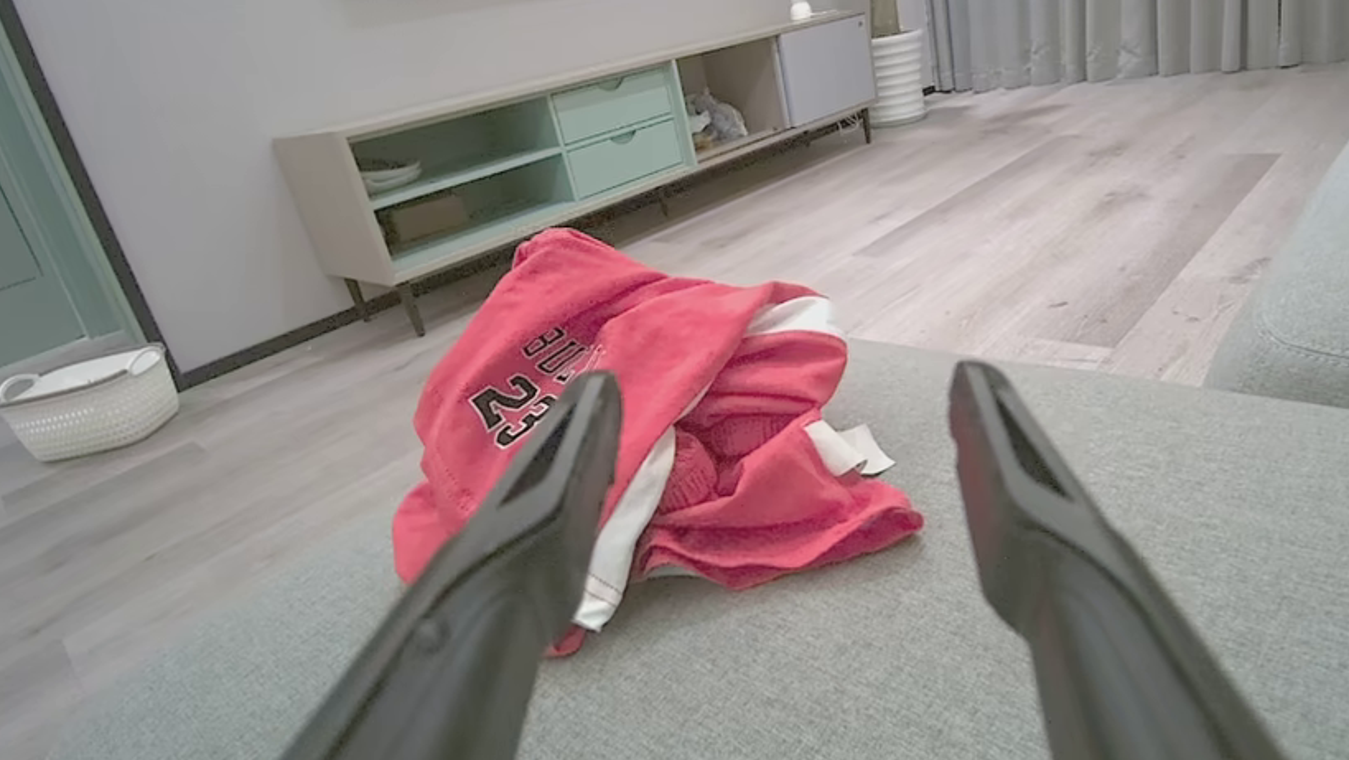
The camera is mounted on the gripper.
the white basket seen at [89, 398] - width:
0.6 feet.
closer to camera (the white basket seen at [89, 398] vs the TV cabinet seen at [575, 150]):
The white basket.
